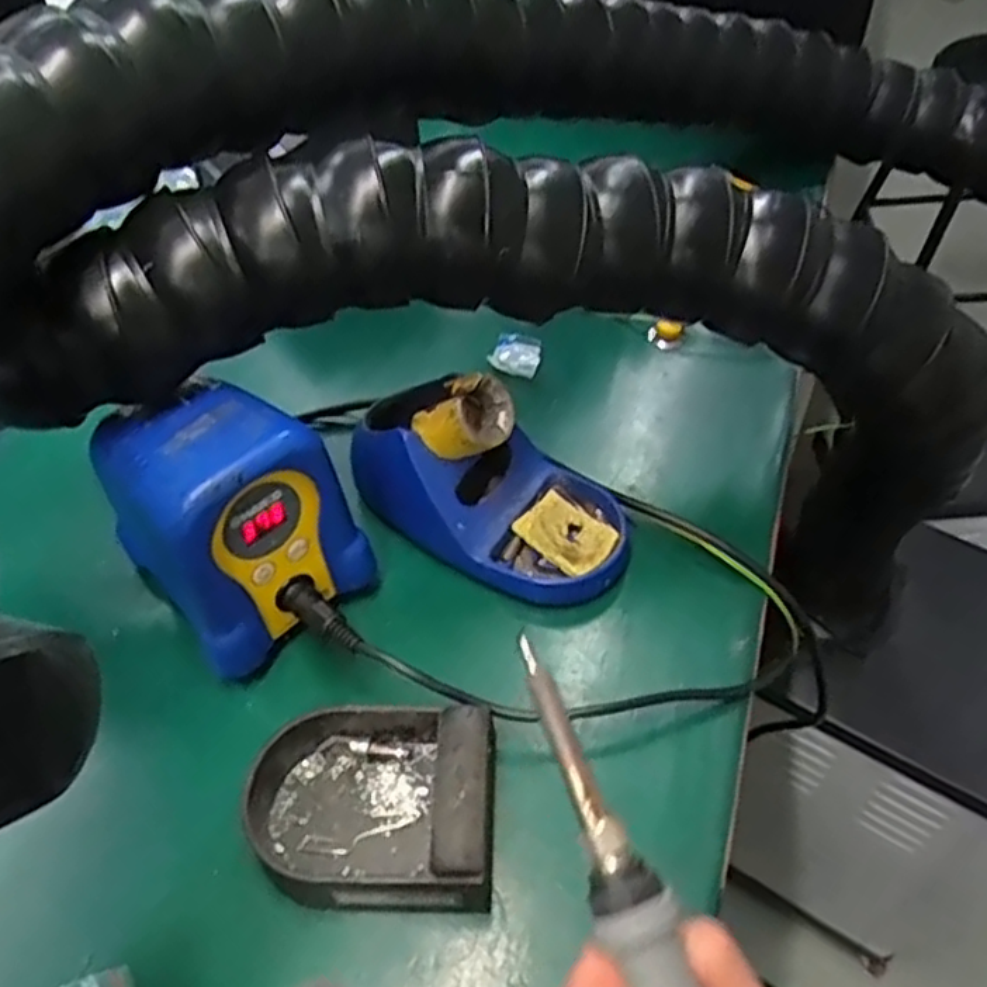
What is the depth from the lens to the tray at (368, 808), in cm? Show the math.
Opposite edges: (243, 808), (493, 808)
Physical size across the line of sight ~ 10.3 cm
Size in the image = 493 - 243 = 250 px
Focal length ~ 870 px
Distance from the camera = focal length * physical size / size in the image = 870 * 10.3 / 250 = 35.8 cm
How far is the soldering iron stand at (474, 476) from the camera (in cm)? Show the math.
Opposite edges: (389, 396), (592, 601)
Physical size across the line of sight ~ 14.9 cm
Size in the image = sqrt((592 - 389)**2 + (601 - 396)**2) = 289 px
Distance from the camera = focal length * physical size / size in the image = 870 * 14.9 / 289 = 44.9 cm
